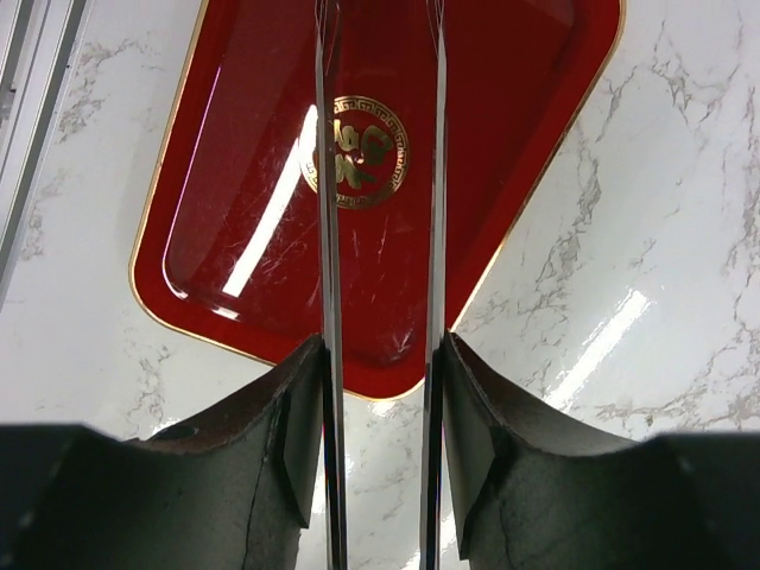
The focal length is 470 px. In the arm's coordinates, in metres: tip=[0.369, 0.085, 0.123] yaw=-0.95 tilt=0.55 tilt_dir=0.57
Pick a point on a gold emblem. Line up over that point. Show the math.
Gold emblem: at (371, 135)
Where the gripper would land: (376, 255)
Gap right in the picture ≈ -0.002 m
Gap up in the picture ≈ 0.062 m
Picture right, in the arm's axes = (cos(yaw), sin(yaw)) = (cos(-0.95), sin(-0.95)) = (0.582, -0.813)
Picture up, in the arm's axes = (-sin(yaw), cos(yaw)) = (0.813, 0.582)
Move = gap right · picture right + gap up · picture up = -0.002 · (0.582, -0.813) + 0.062 · (0.813, 0.582) = (0.049, 0.038) m
Goal = tip + move = (0.369, 0.085) + (0.049, 0.038) = (0.418, 0.123) m
Distance to move = √(0.049² + 0.038²) = 0.062 m
Lined up before moving (within 0.02 m)? 0.062 ≥ 0.02, so no
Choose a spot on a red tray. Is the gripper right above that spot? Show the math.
Red tray: at (226, 260)
Where the gripper would land: (376, 255)
Gap right in the picture ≈ -0.081 m
Gap up in the picture ≈ -0.002 m
Picture right, in the arm's axes = (cos(yaw), sin(yaw)) = (cos(-0.95), sin(-0.95)) = (0.582, -0.813)
Picture up, in the arm's axes = (-sin(yaw), cos(yaw)) = (0.813, 0.582)
Move = gap right · picture right + gap up · picture up = -0.081 · (0.582, -0.813) + (-0.002) · (0.813, 0.582) = (-0.049, 0.065) m
Goal = tip + move = (0.369, 0.085) + (-0.049, 0.065) = (0.320, 0.150) m
Distance to move = √((-0.049)² + 0.065²) = 0.081 m
Lined up (within 0.02 m)? 0.081 ≥ 0.02, so no
